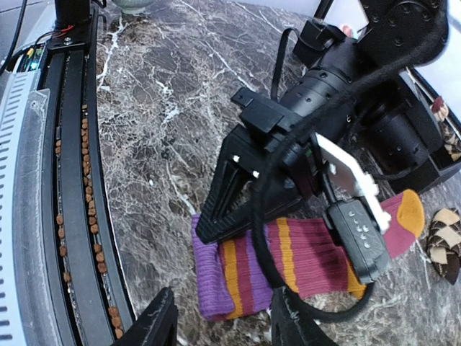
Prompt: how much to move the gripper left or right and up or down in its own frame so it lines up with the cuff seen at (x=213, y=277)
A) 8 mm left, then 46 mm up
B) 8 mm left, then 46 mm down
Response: B

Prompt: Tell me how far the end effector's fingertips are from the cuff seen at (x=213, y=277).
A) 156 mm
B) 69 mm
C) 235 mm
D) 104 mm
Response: B

